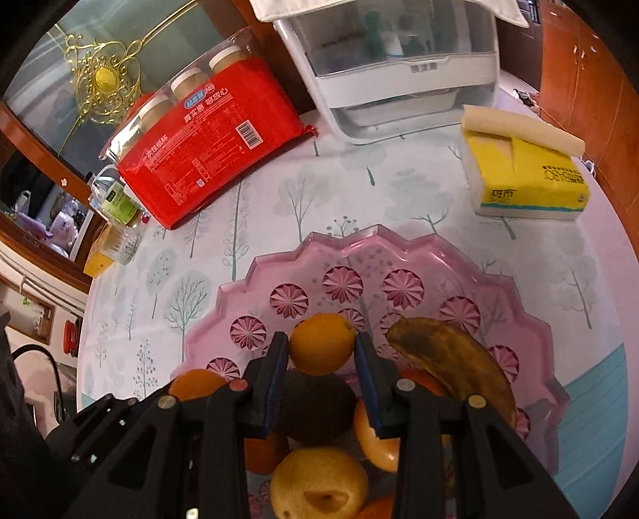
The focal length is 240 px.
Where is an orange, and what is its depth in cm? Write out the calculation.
Position in the image: (321, 342)
Edges: (322, 313), (322, 375)
Apparent size = 375 - 313 = 62 px
Physical size ≈ 3.0 cm
Depth = focal length · physical size / apparent size = 240 · 3.0 / 62 = 11.6 cm
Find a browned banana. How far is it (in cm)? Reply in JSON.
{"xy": [451, 359], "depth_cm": 11.3}
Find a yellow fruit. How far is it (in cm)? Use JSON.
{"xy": [319, 482], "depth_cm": 10.7}
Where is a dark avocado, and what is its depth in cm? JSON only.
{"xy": [315, 407], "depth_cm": 13.5}
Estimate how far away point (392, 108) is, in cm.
23.8
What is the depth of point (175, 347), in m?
0.27
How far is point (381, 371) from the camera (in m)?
0.09
